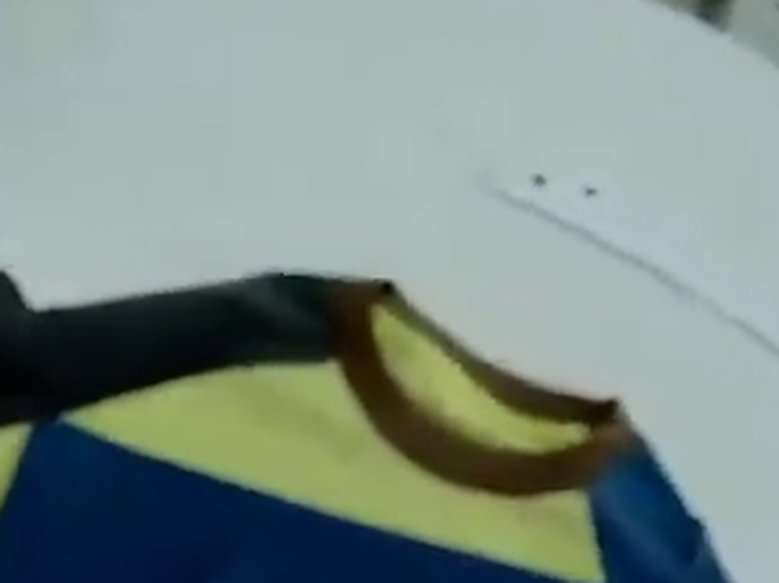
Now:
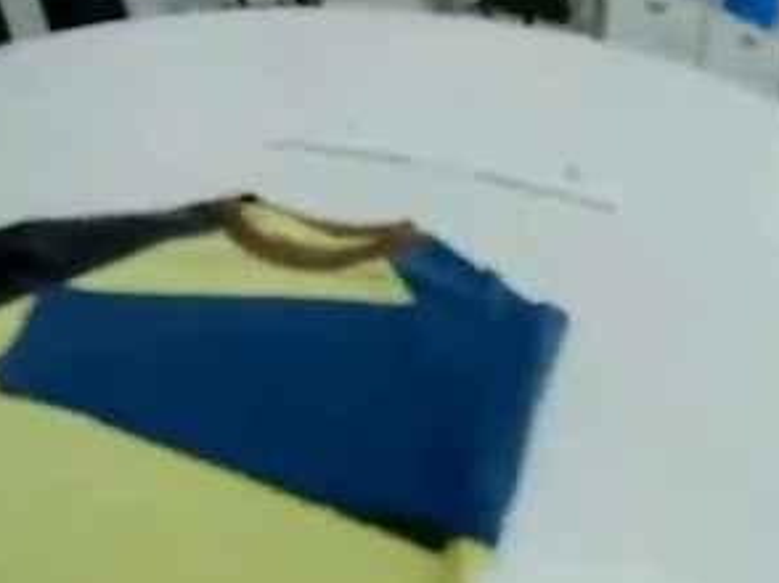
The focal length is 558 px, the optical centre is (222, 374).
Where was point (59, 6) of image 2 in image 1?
out of view
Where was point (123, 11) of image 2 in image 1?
out of view
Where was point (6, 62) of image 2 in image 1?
out of view
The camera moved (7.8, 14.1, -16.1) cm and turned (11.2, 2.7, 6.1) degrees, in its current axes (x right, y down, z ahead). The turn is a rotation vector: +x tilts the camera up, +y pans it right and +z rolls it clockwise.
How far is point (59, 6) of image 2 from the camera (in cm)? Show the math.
Match in image 1: out of view, so can't triangulate
Estimated depth ≈ 217.9 cm
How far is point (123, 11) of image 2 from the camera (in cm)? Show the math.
Match in image 1: out of view, so can't triangulate
Estimated depth ≈ 226.4 cm
